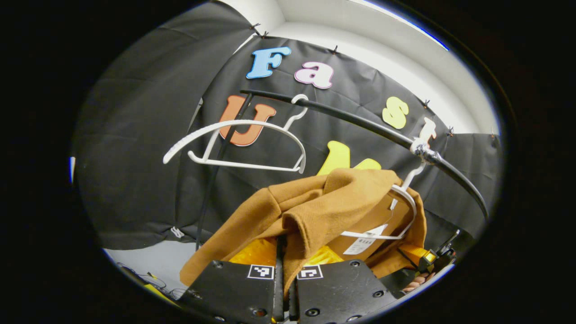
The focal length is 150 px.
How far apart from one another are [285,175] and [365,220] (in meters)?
0.561

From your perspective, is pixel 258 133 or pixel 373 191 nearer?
pixel 373 191

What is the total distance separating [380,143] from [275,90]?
2.196ft

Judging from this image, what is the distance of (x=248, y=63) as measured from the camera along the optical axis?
0.653m

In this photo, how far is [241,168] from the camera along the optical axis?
2.373 feet

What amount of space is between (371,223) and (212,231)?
1026 mm

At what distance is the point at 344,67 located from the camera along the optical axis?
629mm

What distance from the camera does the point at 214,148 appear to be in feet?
2.363

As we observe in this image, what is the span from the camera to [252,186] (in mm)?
736

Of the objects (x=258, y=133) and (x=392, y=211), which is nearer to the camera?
(x=392, y=211)

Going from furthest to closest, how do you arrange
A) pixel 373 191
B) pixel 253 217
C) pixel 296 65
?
1. pixel 296 65
2. pixel 253 217
3. pixel 373 191

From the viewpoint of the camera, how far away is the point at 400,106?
1.993ft

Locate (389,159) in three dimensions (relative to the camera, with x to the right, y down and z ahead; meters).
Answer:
(0.591, -0.047, 0.686)

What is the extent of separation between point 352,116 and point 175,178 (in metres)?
1.004

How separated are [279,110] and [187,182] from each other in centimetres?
77.4

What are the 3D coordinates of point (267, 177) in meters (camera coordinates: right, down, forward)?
(-0.101, 0.057, 0.723)

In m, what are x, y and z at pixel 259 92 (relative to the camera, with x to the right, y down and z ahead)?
(-0.070, -0.212, 0.309)

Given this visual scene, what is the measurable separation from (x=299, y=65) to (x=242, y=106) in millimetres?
616

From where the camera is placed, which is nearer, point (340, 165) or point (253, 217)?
point (253, 217)

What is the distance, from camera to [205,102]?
693mm

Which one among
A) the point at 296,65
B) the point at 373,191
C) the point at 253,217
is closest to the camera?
the point at 373,191

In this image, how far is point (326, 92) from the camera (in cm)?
67.1

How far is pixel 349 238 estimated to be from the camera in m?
0.176
